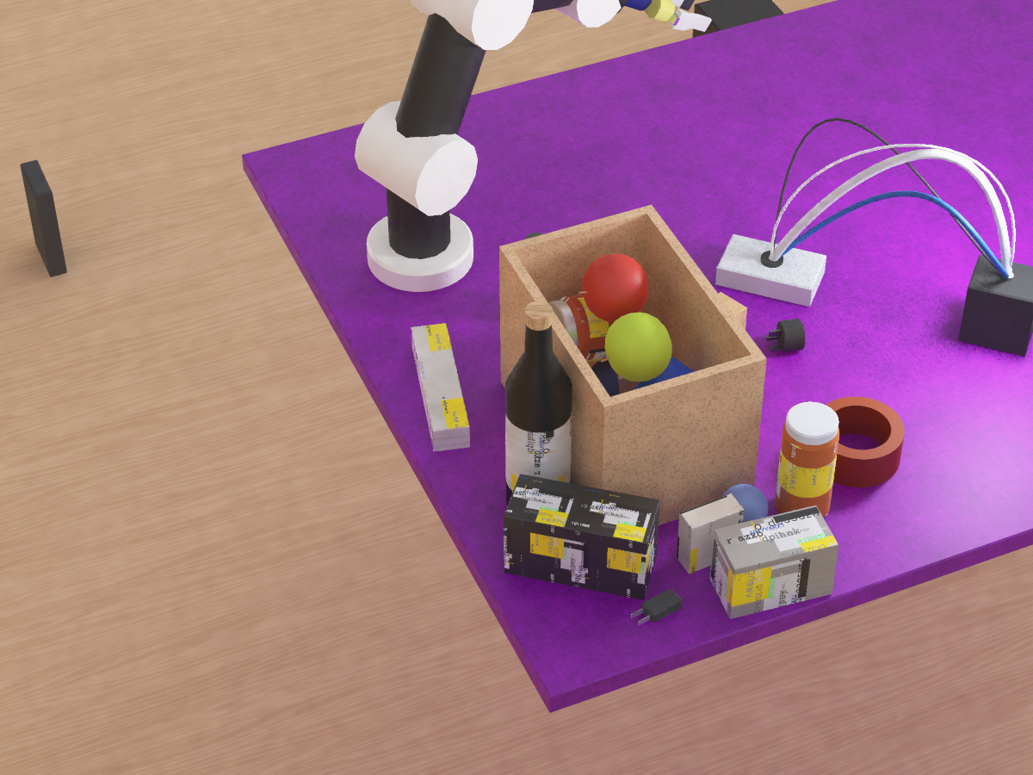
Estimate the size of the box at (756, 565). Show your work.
Physical size ≈ 15.3 cm
Edges: (709, 577), (838, 546)
Apparent size = √((838 − 709)² + (577 − 546)²) = 133 px
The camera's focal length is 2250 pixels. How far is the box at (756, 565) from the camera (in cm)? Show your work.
Distance from the camera = focal length × physical size ÷ apparent size = 2250 × 15.3 ÷ 133 = 258.8 cm
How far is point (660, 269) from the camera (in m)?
2.721
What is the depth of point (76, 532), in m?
3.899
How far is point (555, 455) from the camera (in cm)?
257.3
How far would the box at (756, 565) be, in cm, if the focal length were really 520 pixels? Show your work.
Distance from the camera = focal length × physical size ÷ apparent size = 520 × 15.3 ÷ 133 = 59.8 cm
